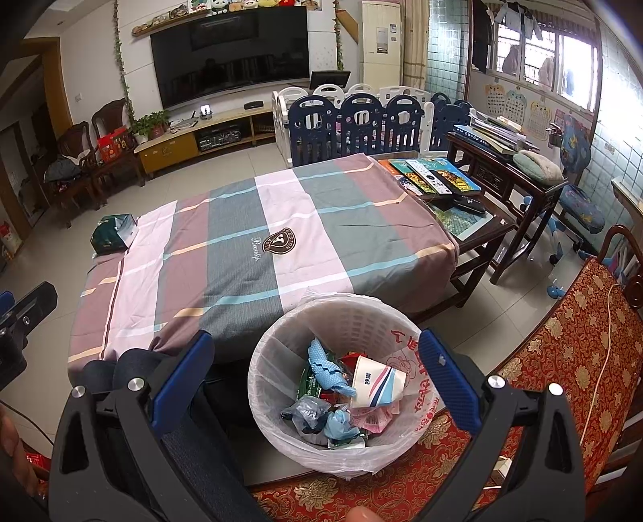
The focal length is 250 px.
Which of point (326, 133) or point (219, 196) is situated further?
point (326, 133)

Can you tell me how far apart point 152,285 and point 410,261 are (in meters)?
0.562

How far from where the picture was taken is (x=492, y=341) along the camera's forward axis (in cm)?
77.8

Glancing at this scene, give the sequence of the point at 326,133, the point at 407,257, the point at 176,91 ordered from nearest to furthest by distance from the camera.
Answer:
1. the point at 407,257
2. the point at 326,133
3. the point at 176,91

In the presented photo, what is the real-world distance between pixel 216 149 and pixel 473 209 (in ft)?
7.774

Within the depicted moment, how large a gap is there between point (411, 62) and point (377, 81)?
1.735ft

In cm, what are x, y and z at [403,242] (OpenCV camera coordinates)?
(18.8, -4.0, 52.2)

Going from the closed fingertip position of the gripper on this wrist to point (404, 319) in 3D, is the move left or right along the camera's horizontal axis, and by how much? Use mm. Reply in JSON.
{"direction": "right", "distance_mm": 140}

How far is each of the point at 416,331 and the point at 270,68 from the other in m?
2.854

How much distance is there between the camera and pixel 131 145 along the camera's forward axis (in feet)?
5.805

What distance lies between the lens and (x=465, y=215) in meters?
0.603

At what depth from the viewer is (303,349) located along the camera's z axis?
43.9 centimetres

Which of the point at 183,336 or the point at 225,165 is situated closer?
the point at 183,336

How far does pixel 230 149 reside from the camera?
2321 millimetres

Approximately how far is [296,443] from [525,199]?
203.6 centimetres

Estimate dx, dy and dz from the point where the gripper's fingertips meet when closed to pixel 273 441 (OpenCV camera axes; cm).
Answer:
(-5.9, 20.0, 12.6)

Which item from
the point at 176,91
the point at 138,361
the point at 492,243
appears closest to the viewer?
the point at 138,361

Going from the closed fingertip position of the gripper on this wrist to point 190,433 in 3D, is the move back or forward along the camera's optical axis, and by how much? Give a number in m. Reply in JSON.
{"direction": "forward", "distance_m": 0.115}

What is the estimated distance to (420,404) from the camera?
303 mm

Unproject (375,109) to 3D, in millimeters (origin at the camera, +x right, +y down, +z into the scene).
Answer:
(423, -1126, 1565)

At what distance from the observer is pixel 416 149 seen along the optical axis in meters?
1.904

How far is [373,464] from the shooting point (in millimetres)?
228

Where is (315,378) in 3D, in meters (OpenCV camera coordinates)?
(-0.006, 0.210, 0.408)

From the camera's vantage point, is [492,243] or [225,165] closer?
[492,243]

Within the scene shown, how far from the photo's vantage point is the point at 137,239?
1.923 ft

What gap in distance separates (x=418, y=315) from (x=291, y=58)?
277.6cm

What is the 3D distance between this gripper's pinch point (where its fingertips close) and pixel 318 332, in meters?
0.325
